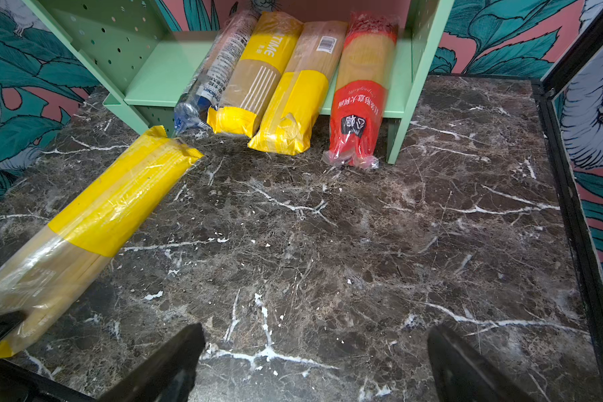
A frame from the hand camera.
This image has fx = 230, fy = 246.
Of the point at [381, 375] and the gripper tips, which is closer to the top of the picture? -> the gripper tips
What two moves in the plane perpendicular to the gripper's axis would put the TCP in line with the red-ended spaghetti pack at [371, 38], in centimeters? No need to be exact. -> right by 9cm, then up by 15cm
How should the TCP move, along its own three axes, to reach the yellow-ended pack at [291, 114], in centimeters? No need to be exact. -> left by 3cm, then up by 6cm, then forward by 25cm
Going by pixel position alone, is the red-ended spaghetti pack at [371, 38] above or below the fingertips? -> above
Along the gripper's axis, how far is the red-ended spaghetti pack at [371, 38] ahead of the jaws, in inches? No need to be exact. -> 14in
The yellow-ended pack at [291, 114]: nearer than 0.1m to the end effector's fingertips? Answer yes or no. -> no
